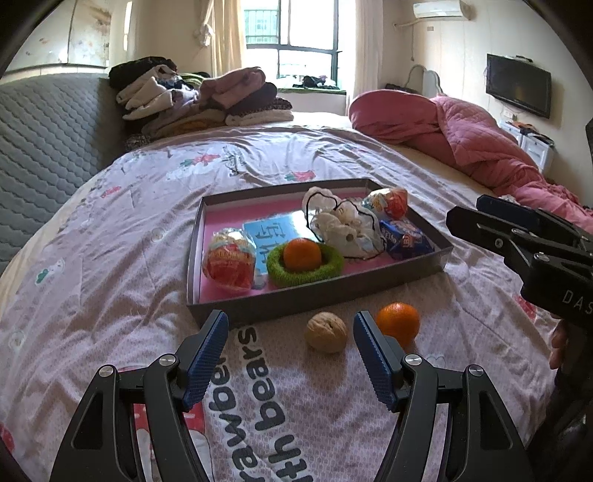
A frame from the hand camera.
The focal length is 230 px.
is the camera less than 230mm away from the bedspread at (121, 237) no
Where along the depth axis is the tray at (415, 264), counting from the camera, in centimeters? 22.1cm
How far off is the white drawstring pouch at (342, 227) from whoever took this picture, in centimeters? 24.1cm
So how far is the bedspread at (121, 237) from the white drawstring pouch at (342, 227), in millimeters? 335mm
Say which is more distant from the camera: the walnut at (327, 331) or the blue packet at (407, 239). the blue packet
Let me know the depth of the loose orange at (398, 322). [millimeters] 164mm
